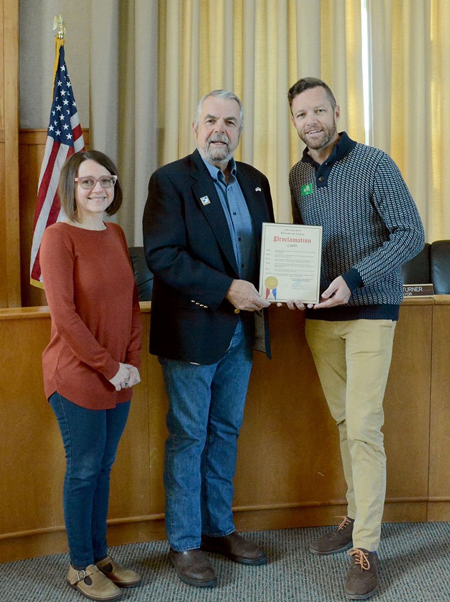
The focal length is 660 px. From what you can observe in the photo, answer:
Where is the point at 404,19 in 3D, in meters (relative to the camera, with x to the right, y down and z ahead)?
(1.26, -1.98, 4.65)

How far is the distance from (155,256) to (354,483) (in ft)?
3.42

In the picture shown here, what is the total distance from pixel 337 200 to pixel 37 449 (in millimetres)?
1412

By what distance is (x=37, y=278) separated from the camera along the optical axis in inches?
156

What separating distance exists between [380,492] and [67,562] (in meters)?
1.18

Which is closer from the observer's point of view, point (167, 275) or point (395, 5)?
point (167, 275)

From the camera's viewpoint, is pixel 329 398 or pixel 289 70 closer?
pixel 329 398

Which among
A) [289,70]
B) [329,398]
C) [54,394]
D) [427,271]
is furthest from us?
[289,70]

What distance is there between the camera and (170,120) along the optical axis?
4.45 metres

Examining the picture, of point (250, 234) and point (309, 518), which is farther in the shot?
point (309, 518)

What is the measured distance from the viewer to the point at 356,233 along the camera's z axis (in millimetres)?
2260

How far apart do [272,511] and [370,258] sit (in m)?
1.19

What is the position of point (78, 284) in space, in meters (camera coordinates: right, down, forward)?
(-0.45, -0.05, 2.05)

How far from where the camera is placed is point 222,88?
4.48m

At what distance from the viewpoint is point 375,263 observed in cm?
216

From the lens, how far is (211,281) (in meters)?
2.13

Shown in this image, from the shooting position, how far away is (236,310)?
7.34 ft

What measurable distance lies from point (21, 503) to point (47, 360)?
0.68 meters

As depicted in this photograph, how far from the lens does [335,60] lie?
4555 mm

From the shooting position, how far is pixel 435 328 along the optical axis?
2.67 m

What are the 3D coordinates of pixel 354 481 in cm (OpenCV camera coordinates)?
(45, 63, 230)

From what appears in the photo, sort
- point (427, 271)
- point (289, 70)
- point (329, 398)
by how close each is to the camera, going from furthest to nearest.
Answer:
point (289, 70)
point (427, 271)
point (329, 398)

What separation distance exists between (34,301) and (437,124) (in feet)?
10.1
